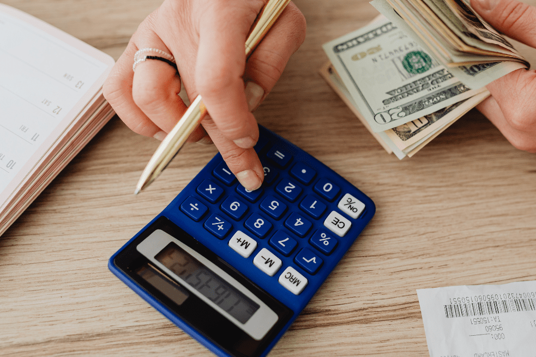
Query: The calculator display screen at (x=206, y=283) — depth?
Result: 9.7 inches
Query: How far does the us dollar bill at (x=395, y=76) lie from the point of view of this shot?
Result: 12.2 inches
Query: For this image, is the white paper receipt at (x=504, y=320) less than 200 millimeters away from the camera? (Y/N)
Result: N
